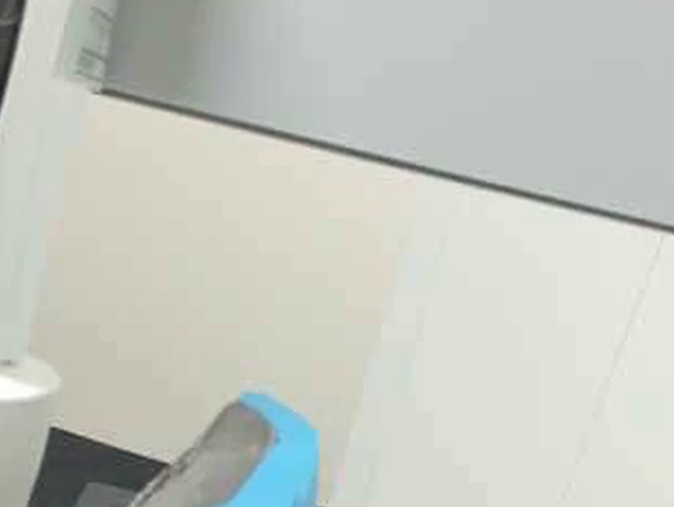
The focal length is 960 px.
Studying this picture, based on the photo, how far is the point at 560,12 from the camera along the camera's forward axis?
0.160 m

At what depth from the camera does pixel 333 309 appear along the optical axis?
1006 millimetres

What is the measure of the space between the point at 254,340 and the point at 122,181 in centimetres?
21.9

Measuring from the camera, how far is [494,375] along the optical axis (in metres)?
0.362

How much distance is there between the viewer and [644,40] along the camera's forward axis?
0.159 metres

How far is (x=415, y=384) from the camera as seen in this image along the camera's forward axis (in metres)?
0.415

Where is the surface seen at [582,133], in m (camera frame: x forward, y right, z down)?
(0.162, 0.041, -0.020)

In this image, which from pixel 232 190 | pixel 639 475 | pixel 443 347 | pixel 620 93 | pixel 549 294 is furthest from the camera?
pixel 232 190

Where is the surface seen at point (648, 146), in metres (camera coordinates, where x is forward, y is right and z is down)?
(0.161, 0.051, -0.017)

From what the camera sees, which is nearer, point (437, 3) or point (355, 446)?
point (437, 3)

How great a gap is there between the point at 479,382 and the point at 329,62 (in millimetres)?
227

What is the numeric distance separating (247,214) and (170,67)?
83.4 centimetres

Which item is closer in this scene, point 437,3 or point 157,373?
point 437,3

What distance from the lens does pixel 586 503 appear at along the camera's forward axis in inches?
12.07

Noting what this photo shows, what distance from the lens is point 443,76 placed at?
16.4 cm

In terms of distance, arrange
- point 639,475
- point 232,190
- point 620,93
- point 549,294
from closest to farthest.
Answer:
point 620,93 → point 639,475 → point 549,294 → point 232,190

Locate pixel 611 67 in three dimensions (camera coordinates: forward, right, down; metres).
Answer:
(0.160, 0.044, -0.030)

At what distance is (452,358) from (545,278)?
63 mm

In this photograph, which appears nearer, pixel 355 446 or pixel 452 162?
pixel 452 162

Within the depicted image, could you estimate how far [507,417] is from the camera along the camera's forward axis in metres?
0.351

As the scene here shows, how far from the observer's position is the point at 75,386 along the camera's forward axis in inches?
42.80

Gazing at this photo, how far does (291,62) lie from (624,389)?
0.592 ft

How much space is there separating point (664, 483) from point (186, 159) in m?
0.782
